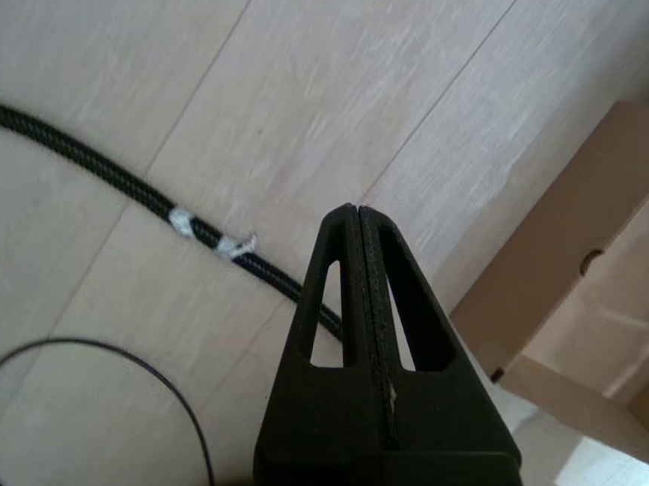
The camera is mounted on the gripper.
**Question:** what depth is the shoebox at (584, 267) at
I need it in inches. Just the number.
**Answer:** 17.9

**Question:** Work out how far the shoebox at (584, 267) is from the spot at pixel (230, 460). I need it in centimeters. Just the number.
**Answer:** 50.6

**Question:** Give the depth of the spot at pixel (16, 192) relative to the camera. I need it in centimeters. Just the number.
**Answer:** 49.3

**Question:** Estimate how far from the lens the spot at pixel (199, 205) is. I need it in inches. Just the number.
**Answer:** 20.4

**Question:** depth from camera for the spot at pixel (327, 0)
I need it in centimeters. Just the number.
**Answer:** 45.2

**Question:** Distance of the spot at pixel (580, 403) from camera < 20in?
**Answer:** Nope.

